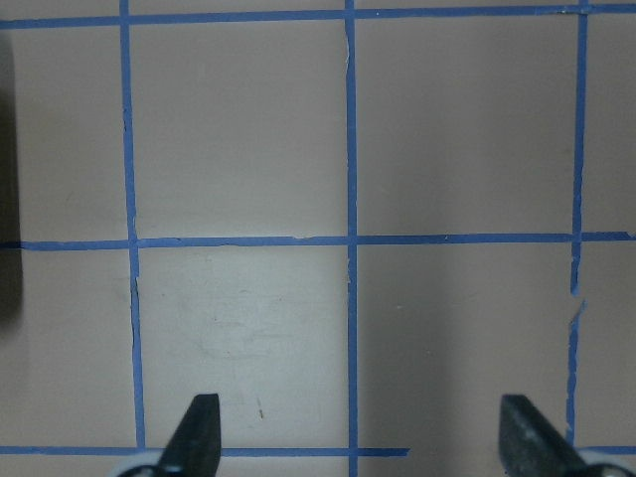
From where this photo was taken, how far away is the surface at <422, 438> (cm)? around 51.7 cm
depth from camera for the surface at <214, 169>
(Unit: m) around 0.501 m
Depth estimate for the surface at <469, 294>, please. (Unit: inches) around 19.9 in
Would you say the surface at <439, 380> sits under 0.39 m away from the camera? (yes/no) no
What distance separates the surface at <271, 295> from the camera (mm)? around 510 mm
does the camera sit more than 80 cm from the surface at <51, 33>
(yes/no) no
